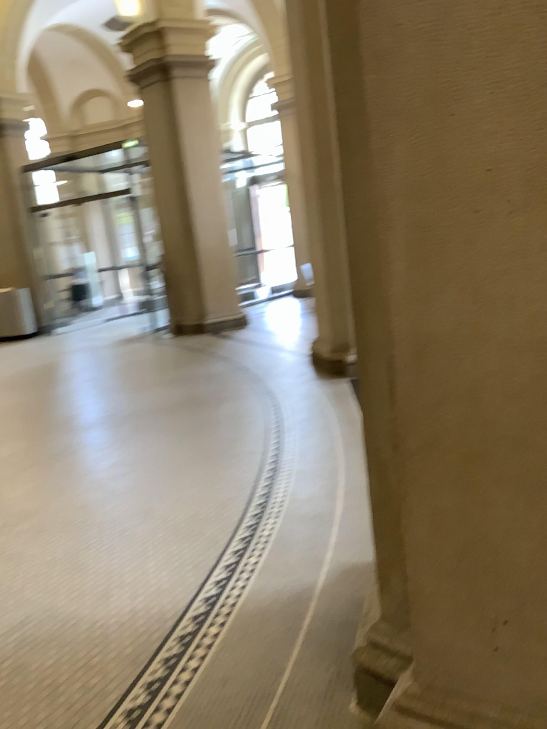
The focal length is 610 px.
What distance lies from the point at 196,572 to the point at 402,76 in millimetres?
2232

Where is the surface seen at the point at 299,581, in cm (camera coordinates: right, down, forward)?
(10, 92, 257)

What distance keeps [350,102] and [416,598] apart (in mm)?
1205

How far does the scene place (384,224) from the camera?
130cm

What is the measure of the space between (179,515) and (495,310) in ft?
8.25

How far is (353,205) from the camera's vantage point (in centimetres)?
154

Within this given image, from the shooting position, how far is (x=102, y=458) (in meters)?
4.41

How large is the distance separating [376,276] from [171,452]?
3.26 metres

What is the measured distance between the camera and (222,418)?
4973 millimetres

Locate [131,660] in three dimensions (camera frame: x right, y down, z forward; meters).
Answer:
(-0.52, 1.07, 2.19)

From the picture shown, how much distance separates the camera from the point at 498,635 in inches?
55.1

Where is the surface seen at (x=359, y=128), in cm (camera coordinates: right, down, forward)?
(19, -54, 140)

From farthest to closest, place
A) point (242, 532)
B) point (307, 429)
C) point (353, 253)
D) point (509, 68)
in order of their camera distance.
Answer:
point (307, 429) > point (242, 532) > point (353, 253) > point (509, 68)

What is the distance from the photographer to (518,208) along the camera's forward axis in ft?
3.84

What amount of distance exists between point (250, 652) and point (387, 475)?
40.6 inches

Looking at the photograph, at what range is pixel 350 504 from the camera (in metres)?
3.21

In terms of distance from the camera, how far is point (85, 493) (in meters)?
3.83

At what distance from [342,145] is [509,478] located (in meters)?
0.90

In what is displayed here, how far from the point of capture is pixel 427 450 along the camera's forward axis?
4.53ft

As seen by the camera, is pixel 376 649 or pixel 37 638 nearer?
pixel 376 649

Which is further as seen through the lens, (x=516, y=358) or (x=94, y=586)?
(x=94, y=586)

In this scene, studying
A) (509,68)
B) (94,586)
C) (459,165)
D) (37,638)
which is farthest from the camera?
(94,586)
